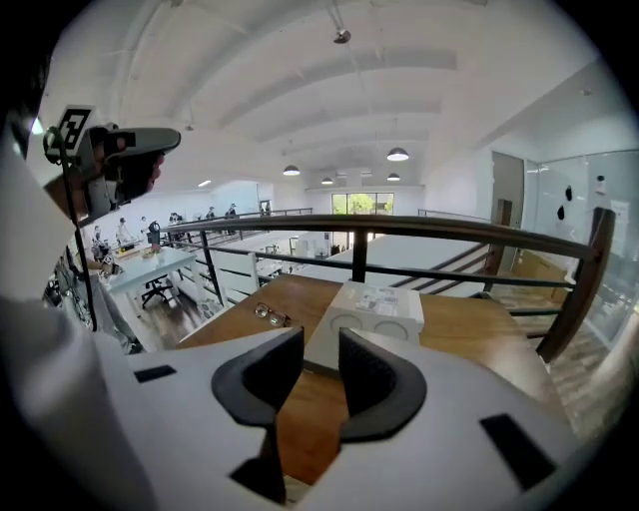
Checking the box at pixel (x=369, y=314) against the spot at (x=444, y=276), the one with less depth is the box at pixel (x=369, y=314).
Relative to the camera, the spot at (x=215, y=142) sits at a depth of 11.0 ft.
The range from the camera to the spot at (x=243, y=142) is 13.3 ft.
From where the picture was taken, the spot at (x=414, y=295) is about 1.4 ft away.
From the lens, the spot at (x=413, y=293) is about 1.4 ft away.
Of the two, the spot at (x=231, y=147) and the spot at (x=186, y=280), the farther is the spot at (x=231, y=147).
